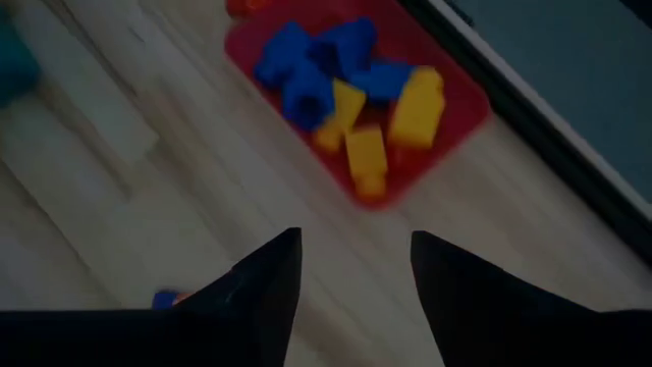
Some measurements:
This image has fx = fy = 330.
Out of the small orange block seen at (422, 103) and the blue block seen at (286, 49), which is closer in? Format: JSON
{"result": "small orange block"}

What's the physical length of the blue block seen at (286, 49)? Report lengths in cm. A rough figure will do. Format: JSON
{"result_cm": 6}

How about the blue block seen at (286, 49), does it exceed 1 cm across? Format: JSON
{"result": true}

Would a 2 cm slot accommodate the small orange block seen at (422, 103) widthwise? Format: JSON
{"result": false}

